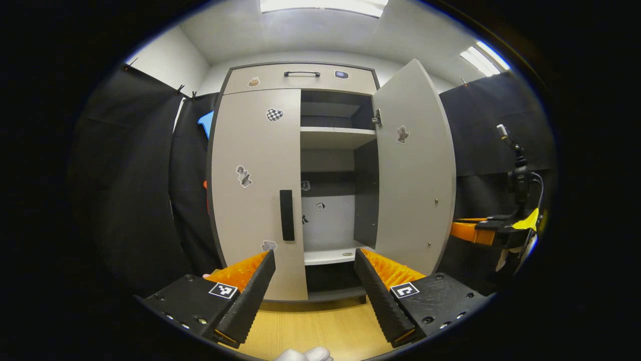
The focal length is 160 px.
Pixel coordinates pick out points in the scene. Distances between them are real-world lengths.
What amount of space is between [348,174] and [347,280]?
0.540 meters

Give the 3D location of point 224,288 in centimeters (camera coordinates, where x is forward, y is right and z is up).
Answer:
(6.3, -5.6, -7.1)

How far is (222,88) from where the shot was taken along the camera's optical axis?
0.368 m

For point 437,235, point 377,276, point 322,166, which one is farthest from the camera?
point 322,166

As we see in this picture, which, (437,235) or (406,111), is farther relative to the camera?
(406,111)

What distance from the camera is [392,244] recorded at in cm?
36.6

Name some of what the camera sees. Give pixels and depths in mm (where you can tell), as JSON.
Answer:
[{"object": "floor", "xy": [310, 326]}, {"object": "shoe cabinet", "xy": [260, 190], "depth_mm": 393}]

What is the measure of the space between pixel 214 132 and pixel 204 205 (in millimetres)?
585

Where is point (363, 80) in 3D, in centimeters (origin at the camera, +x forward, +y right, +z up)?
(44.1, 15.7, 40.9)

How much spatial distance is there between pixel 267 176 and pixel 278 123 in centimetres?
16.6

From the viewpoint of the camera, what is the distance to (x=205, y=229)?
0.723 metres

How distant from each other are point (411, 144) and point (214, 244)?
1.055m

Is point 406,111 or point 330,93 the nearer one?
point 406,111

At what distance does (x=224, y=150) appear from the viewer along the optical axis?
372mm

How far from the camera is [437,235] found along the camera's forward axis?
0.711 ft

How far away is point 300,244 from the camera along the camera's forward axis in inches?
16.31

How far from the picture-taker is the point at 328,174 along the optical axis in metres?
0.705

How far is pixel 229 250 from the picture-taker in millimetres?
382
